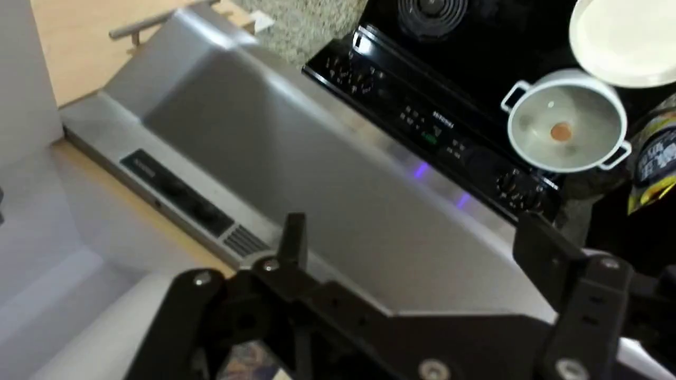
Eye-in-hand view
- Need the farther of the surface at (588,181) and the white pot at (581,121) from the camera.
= surface at (588,181)
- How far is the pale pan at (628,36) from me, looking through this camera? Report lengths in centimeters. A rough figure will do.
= 88
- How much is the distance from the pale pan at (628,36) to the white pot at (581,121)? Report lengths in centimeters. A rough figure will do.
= 20
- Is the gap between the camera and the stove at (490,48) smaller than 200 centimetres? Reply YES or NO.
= YES
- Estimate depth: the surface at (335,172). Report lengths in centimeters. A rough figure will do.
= 42
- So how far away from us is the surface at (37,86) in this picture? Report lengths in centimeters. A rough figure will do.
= 36
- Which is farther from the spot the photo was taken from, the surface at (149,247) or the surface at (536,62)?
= surface at (536,62)
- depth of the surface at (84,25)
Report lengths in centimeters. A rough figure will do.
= 52
